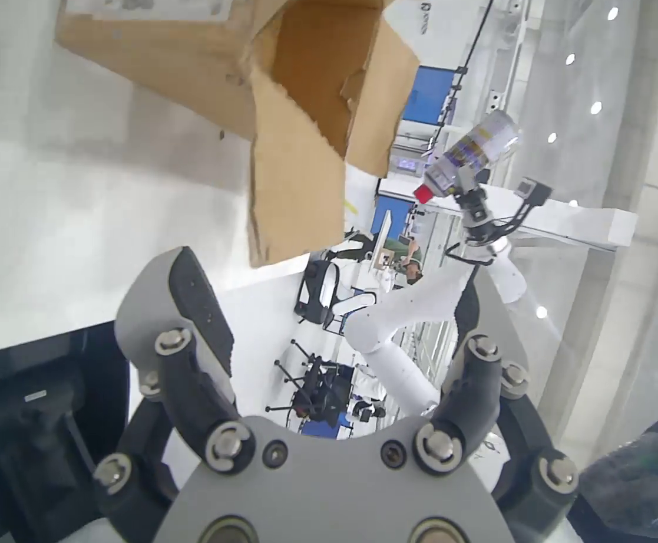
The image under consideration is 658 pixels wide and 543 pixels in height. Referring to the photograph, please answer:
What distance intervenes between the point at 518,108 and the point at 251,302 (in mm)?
6344

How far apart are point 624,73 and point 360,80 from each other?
6672 mm

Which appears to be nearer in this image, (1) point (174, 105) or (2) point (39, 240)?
(2) point (39, 240)

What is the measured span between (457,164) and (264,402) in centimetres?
316.0

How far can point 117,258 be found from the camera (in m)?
0.29

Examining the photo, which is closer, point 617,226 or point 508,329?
point 508,329

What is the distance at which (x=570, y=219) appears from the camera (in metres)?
4.56

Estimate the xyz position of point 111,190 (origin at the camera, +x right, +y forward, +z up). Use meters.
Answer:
(-0.208, 0.261, 0.076)

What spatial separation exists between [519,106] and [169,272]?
718.7cm

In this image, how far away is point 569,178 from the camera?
4.75m

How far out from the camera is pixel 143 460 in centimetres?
7.2

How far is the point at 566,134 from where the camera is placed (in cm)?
486.7

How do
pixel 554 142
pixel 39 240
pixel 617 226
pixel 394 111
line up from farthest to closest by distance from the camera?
pixel 554 142, pixel 617 226, pixel 394 111, pixel 39 240

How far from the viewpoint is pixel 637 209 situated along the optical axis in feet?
12.45

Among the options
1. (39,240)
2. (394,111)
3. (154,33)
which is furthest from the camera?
(394,111)

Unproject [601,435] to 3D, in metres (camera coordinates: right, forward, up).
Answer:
(4.398, 4.190, -2.697)

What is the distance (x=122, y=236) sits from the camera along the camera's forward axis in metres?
0.29

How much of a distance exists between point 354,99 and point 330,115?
0.04 meters

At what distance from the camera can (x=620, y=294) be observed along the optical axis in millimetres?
4086

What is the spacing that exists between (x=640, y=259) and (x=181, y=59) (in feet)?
20.59

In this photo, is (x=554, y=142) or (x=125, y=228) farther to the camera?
(x=554, y=142)

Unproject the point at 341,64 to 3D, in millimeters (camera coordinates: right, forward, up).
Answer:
(18, 404, 315)

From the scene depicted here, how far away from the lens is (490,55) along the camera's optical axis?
5.06 meters
